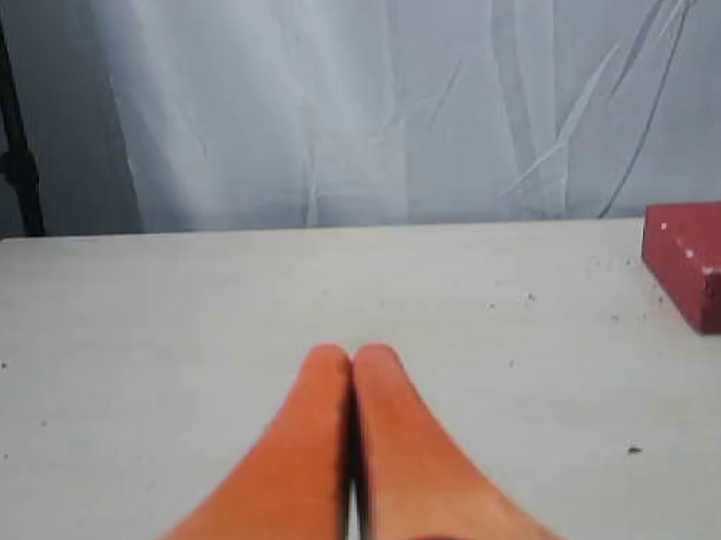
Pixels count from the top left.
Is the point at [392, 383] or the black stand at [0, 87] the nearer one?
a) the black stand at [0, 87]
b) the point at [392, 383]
b
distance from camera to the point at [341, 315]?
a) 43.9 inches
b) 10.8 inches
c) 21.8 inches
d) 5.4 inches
c
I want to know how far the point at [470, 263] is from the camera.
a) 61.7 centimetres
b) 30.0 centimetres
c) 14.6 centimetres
a
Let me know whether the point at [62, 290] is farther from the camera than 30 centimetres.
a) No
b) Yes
b
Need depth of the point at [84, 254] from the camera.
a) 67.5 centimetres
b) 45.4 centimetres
a
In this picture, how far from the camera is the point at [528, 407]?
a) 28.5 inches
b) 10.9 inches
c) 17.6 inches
c
